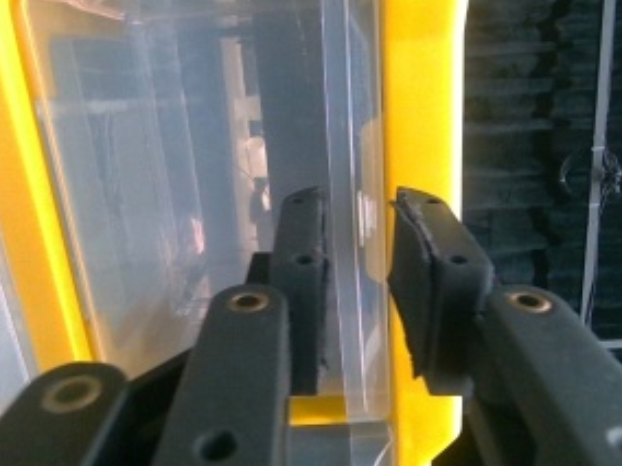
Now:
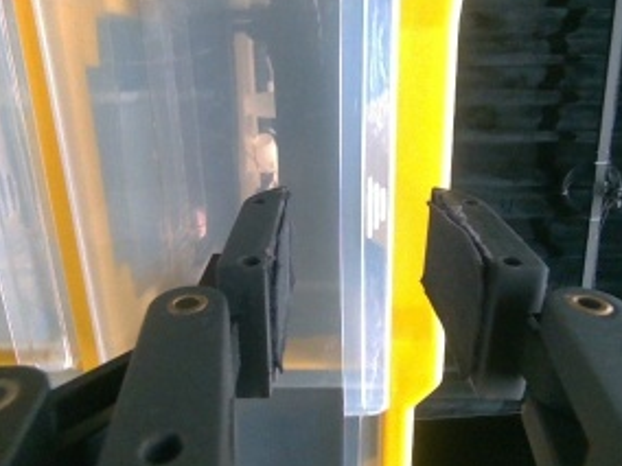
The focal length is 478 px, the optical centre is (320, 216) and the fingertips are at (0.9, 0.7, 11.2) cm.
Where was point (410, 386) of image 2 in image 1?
[426, 440]
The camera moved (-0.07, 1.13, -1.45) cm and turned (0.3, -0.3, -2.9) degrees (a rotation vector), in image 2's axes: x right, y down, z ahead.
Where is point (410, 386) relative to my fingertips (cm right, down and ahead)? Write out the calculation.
Same point in image 1: (426, 440)
Lens distortion: small
Without the rotation = (426, 440) rotated by (-0.3, 0.3, 2.9) degrees = (417, 448)
Shift in y = 448 - 386 = 62 px
Pixels from centre = 448 - 216 = 232 px
Depth = (focal length * move down - pixels from centre * move ahead) / shift = (478 * 1.13 - 232 * (-1.45)) / 62 = (540.14 - (-336.4)) / 62 = 876.54 / 62 = 14.1 cm
Right of the camera = (x - centre x) * depth / focal length = (410 - 320) * 14.1 / 478 = 2.7 cm
Down from the camera = (y - centre y) * depth / focal length = (386 - 216) * 14.1 / 478 = 5.0 cm
From the fingertips = (right, down, depth) - fingertips = (2.7, 5.0, 14.1) - (0.9, 0.7, 11.2) = (1.8, 4.3, 2.9) cm
Would closing now pinch that exact spot? no
